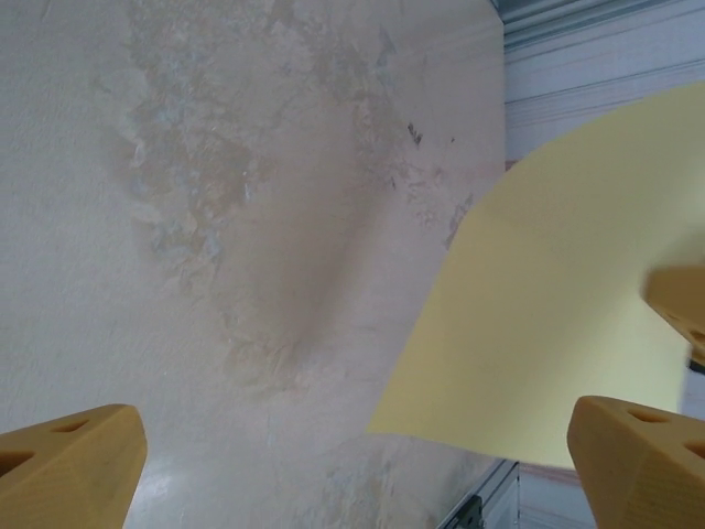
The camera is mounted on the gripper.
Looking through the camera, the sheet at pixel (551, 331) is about 203 mm away.
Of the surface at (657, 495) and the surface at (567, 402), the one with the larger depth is the surface at (567, 402).
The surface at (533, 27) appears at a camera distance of 722 mm.
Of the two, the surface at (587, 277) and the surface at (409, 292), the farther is the surface at (409, 292).
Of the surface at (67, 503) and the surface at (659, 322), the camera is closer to the surface at (67, 503).
